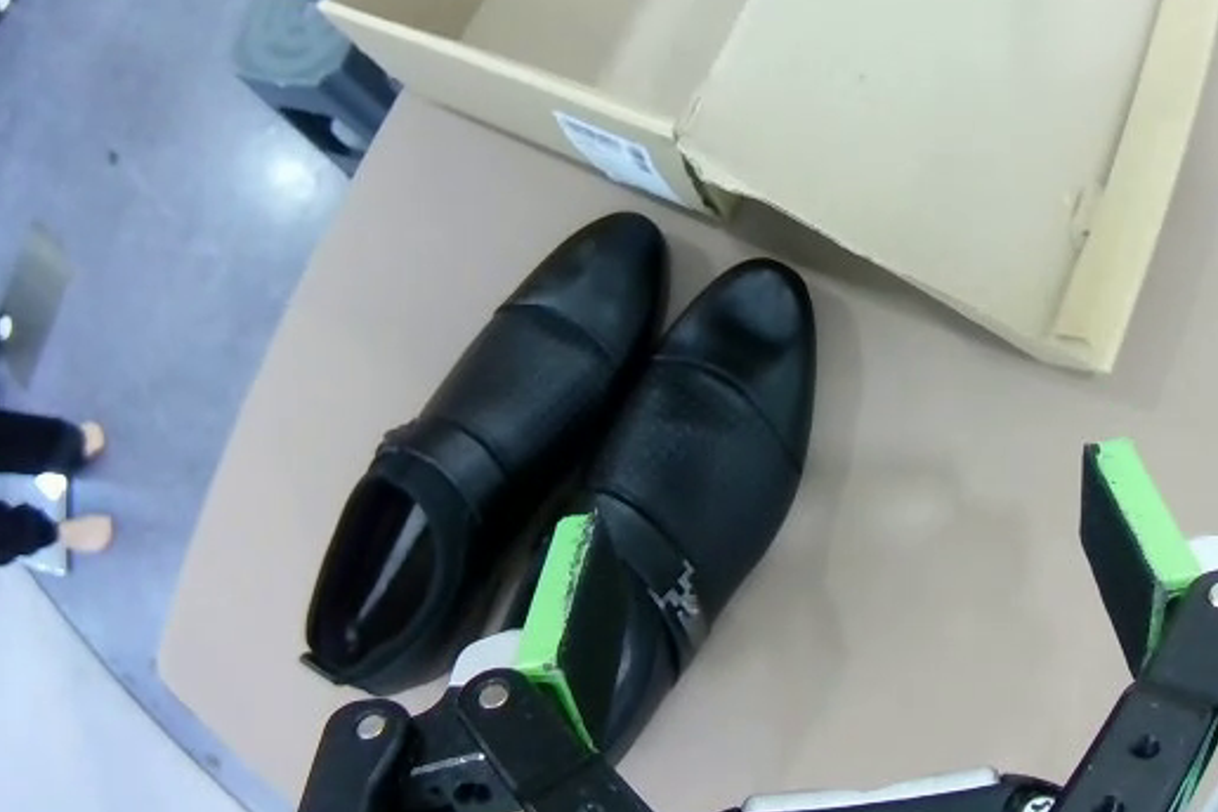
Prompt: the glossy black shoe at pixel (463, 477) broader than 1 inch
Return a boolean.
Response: true

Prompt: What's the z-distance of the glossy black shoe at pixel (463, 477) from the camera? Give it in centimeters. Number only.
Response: 35.1

